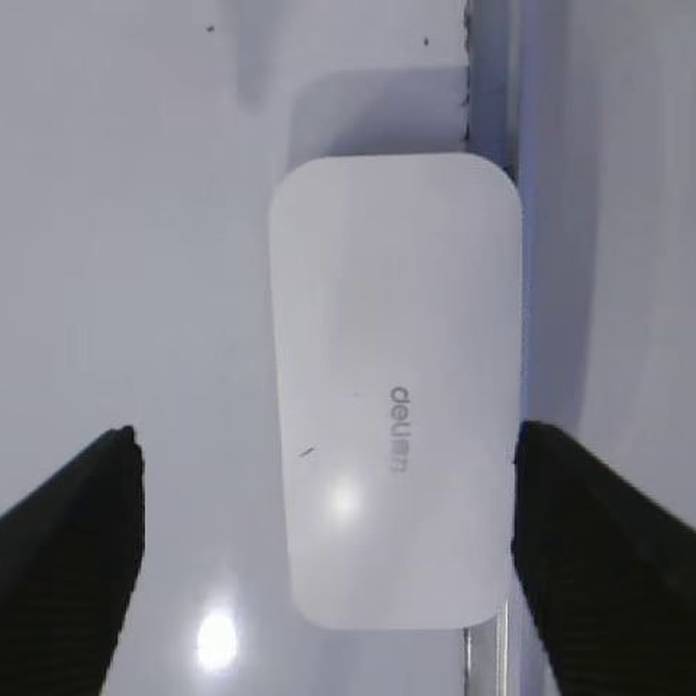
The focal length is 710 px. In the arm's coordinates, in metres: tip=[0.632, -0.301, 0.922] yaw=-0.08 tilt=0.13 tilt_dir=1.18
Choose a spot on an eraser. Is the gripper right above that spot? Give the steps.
Eraser: at (392, 393)
Where the gripper would land: (313, 350)
Gap right in the picture ≈ 0.020 m
Gap up in the picture ≈ -0.011 m
Picture right, in the arm's axes = (cos(yaw), sin(yaw)) = (cos(-0.08), sin(-0.08)) = (0.997, -0.080)
Picture up, in the arm's axes = (-sin(yaw), cos(yaw)) = (0.080, 0.997)
Move = gap right · picture right + gap up · picture up = 0.020 · (0.997, -0.080) + (-0.011) · (0.080, 0.997) = (0.019, -0.013) m
Target = tip + move = (0.632, -0.301) + (0.019, -0.013) = (0.651, -0.314) m
Length of the move = √(0.019² + (-0.013)²) = 0.023 m
Lined up (within 0.02 m)? 0.023 ≥ 0.02, so no
